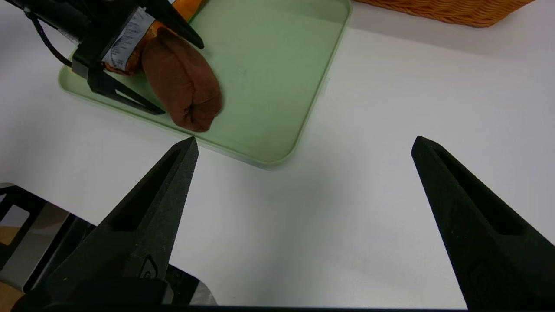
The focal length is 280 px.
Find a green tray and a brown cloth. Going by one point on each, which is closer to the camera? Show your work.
Green tray: pixel (272, 38), depth: about 39.0 cm
Brown cloth: pixel (178, 70), depth: about 31.3 cm
Compare the depths: 31.3 < 39.0
Closer: brown cloth
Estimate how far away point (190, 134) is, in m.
0.362
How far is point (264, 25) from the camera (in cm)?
39.8
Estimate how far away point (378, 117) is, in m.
0.336
